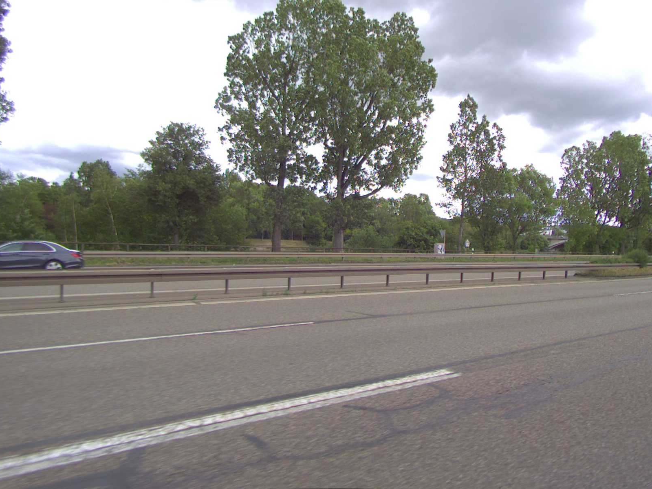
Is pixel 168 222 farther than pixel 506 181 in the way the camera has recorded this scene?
No

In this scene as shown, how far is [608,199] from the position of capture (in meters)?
67.1

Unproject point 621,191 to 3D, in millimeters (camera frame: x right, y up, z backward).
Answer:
(50348, 8711, -66947)

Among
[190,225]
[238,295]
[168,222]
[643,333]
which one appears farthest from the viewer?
[190,225]

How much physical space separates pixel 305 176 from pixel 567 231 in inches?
1909

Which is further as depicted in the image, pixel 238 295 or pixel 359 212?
pixel 359 212

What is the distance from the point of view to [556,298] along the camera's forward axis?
11499 mm

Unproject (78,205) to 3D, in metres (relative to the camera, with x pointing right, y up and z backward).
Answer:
(-20.97, 3.14, -34.66)

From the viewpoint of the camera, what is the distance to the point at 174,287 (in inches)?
476

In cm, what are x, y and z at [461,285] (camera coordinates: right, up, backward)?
(502, -145, -1474)

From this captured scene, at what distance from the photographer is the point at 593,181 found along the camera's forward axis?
2753 inches

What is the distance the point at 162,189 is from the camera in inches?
1183

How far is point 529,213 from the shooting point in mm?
58250

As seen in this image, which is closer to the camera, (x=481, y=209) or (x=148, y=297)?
(x=148, y=297)

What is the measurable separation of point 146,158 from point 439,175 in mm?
35409

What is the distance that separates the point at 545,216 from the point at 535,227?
220 centimetres

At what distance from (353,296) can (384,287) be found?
2866 millimetres

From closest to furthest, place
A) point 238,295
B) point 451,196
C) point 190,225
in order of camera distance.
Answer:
point 238,295 < point 190,225 < point 451,196

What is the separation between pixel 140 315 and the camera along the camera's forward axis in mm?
7791

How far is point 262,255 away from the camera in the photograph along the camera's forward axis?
29440mm

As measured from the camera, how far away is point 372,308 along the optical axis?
362 inches

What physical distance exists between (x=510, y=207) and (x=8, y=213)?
50.9 metres

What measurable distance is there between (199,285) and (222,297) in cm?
285
